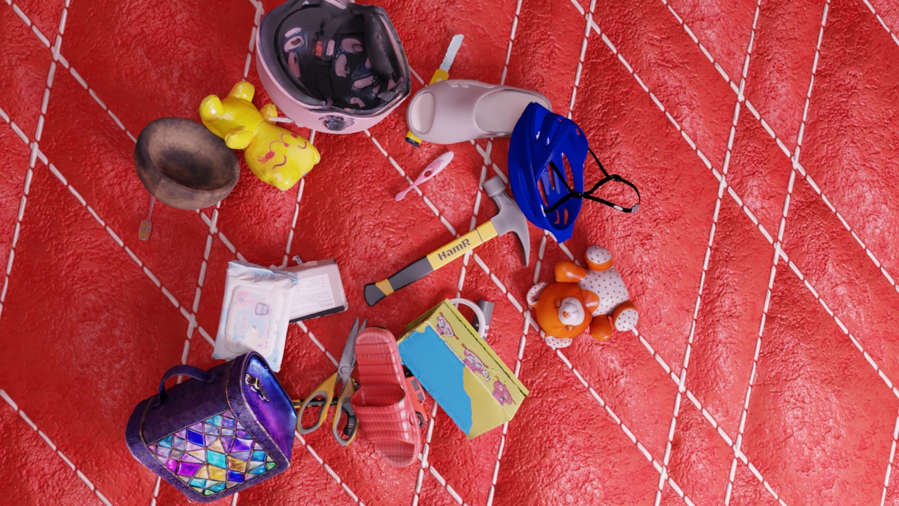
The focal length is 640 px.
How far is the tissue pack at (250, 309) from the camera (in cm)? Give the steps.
Edges: (247, 262), (228, 359)
Real span across the view ≈ 16.1 cm
Span in the image = √((247 - 228)² + (359 - 262)²) = 99 px
Distance from the camera = focal length × real span / span in the image = 640 × 16.1 / 99 = 104.1 cm
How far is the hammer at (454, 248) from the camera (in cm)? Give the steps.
Edges: (363, 288), (530, 244)
Real span across the view ≈ 30.7 cm
Span in the image = √((530 - 363)² + (288 - 244)²) = 173 px
Distance from the camera = focal length × real span / span in the image = 640 × 30.7 / 173 = 113.6 cm
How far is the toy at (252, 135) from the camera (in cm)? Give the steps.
Edges: (208, 95), (297, 182)
Real span across the view ≈ 20.7 cm
Span in the image = √((297 - 208)² + (182 - 95)²) = 124 px
Distance from the camera = focal length × real span / span in the image = 640 × 20.7 / 124 = 106.8 cm
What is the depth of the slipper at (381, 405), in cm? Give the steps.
Edges: (366, 327), (404, 466)
Real span across the view ≈ 24.2 cm
Span in the image = √((404 - 366)² + (466 - 327)²) = 144 px
Distance from the camera = focal length × real span / span in the image = 640 × 24.2 / 144 = 107.6 cm
